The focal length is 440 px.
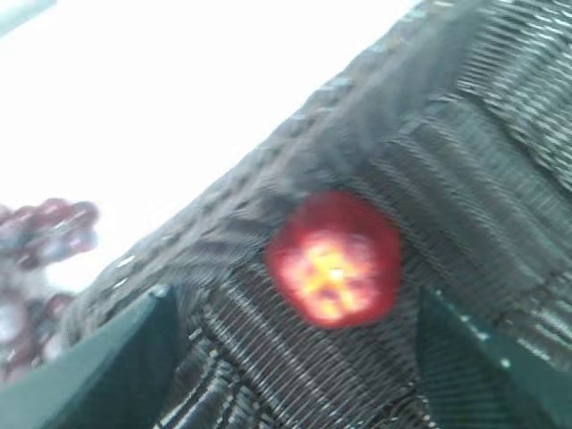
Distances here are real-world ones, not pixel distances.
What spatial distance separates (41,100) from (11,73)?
0.028 metres

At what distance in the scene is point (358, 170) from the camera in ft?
0.861

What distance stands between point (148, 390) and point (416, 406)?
8.21 inches

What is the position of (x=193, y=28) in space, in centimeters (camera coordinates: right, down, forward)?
(-6.3, -11.5, 29.2)

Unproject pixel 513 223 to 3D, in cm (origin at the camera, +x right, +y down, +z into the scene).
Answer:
(13.2, 1.3, 26.0)

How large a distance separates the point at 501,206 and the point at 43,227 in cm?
28.3

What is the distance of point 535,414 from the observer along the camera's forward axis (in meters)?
0.065

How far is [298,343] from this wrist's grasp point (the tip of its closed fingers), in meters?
0.156

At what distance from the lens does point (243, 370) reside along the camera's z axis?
0.877 ft

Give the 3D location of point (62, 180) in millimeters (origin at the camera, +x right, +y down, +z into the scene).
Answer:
(-148, -14, 290)

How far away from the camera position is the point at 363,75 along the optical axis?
0.601 feet

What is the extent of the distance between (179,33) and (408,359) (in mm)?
253

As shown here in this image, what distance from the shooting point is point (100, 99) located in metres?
0.293

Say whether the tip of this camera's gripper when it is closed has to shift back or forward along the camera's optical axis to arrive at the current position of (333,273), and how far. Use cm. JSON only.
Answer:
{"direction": "forward", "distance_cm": 7.8}

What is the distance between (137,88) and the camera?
292mm

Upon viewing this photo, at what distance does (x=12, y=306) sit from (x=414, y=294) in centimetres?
23.0

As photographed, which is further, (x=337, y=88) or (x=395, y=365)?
(x=395, y=365)

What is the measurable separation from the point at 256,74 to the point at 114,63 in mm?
95

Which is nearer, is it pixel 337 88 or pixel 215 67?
pixel 337 88

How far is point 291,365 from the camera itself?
0.266 meters

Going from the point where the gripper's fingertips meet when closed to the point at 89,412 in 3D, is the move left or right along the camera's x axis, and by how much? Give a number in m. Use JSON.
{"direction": "left", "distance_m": 0.036}

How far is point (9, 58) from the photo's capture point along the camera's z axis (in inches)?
11.64

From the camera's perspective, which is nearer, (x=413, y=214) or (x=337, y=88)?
(x=337, y=88)

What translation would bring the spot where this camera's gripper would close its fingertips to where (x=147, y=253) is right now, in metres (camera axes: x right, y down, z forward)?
(-0.064, -0.010, 0.073)

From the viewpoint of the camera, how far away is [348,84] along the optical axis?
0.603 feet
